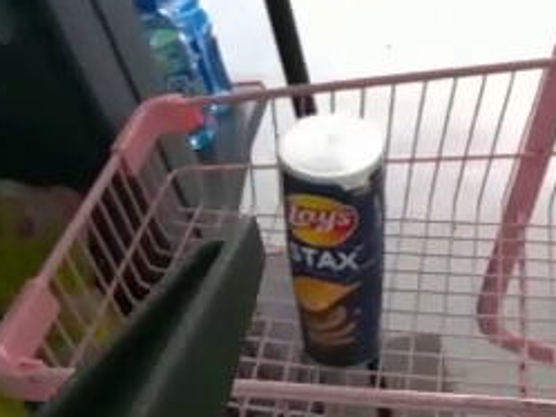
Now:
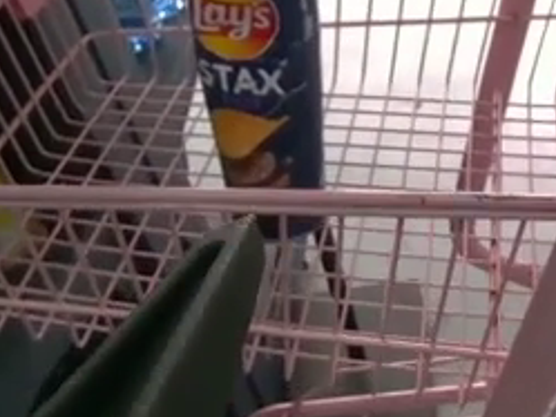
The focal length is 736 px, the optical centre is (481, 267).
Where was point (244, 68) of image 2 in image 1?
[326, 251]
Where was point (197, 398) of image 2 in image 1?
on the gripper
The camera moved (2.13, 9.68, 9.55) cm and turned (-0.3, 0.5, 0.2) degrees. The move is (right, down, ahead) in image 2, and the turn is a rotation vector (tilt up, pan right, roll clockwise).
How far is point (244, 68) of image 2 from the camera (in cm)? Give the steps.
In image 1: (326, 251)
Lens distortion: small
Without the rotation = (326, 251) rotated by (0.3, -0.5, -0.2) degrees = (319, 248)
Disparity in y = 248 - 68 = 180 px
Pixels from centre = 248 - 267 = -19 px
Depth = (focal length · move down - pixels from centre · move ahead) / disparity = (736 · 9.68 - (-19) · 9.55) / 180 = (7124.48 - (-181.45)) / 180 = 7305.93 / 180 = 40.6 cm
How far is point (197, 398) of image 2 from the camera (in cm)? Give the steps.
In image 1: it moves with the camera, so can't triangulate
Depth ≈ 9.8 cm
